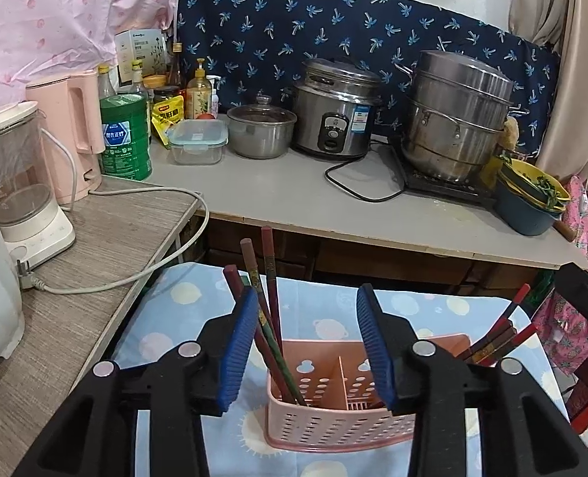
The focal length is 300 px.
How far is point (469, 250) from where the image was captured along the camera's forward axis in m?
0.558

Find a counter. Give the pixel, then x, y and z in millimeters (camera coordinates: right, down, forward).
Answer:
(305, 195), at (26, -95, 652)

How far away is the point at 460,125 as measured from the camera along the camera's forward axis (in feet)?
1.940

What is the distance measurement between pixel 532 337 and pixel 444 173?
46.3 centimetres

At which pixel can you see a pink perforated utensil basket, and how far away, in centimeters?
[339,422], 20.8 centimeters

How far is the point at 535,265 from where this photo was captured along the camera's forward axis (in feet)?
1.813

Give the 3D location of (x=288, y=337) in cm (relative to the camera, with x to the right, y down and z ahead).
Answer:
(-0.9, 13.7, 40.1)

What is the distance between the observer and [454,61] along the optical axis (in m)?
0.535

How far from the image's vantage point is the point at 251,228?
685 millimetres

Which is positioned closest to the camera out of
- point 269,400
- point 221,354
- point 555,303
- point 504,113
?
point 221,354

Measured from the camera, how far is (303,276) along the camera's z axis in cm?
77.8

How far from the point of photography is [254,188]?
648 millimetres

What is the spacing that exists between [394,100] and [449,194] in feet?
1.451

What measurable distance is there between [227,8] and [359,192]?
79.0cm

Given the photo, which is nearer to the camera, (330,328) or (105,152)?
(330,328)

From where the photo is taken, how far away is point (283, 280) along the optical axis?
490 millimetres

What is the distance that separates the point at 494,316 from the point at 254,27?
1074mm

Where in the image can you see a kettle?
(68, 131)

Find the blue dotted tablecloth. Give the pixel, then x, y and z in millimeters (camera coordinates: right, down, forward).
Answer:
(427, 312), at (221, 127, 456)

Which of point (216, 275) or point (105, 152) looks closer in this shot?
point (216, 275)

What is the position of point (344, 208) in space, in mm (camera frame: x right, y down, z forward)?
(106, -63, 625)

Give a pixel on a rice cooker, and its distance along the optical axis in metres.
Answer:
[335, 119], 0.726 metres
